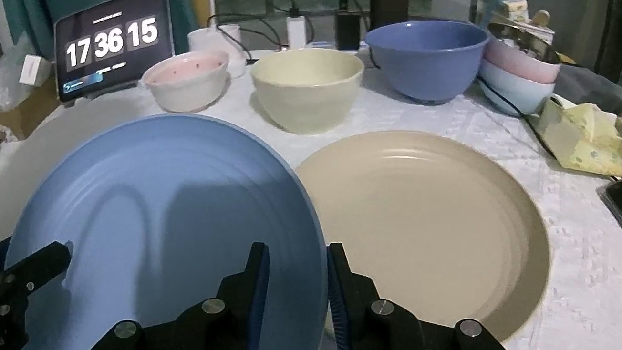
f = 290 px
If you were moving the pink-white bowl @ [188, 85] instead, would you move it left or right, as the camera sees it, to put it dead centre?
Right
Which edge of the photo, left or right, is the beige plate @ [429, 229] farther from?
Left
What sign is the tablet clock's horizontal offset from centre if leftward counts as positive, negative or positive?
Positive
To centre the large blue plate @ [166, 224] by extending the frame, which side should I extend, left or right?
Left
